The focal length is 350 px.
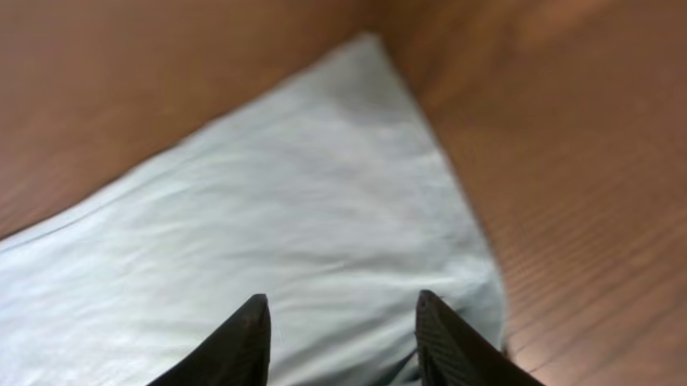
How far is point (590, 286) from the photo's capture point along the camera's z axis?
180mm

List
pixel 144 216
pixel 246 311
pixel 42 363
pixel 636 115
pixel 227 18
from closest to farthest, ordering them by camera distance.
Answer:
1. pixel 246 311
2. pixel 636 115
3. pixel 227 18
4. pixel 144 216
5. pixel 42 363

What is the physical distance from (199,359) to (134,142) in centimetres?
20.4

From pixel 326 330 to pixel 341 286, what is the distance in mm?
29

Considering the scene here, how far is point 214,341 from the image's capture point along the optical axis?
0.220 ft

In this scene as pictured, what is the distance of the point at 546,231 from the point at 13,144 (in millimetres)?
344

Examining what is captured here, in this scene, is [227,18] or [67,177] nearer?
[227,18]

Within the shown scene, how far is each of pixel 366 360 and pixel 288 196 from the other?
10.7cm

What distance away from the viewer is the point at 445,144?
0.186 meters

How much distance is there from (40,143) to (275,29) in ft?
0.600

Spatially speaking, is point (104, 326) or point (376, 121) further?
point (104, 326)

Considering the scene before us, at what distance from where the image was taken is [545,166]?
0.178 m

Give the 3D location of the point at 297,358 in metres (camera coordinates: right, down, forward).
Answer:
(-0.028, 0.102, 0.216)

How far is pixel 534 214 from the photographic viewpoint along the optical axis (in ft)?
0.594

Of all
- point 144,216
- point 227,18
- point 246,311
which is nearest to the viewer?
point 246,311

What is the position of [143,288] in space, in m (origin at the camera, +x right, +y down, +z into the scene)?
(-0.134, 0.064, 0.233)

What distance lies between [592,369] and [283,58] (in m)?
0.236

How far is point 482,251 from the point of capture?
18.8 cm

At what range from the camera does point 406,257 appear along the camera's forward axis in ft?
0.645

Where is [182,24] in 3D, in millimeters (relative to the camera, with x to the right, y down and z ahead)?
(-96, -101, 208)

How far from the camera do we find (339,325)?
209 millimetres

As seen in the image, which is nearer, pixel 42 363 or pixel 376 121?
pixel 376 121

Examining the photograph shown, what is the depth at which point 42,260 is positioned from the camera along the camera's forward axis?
247mm
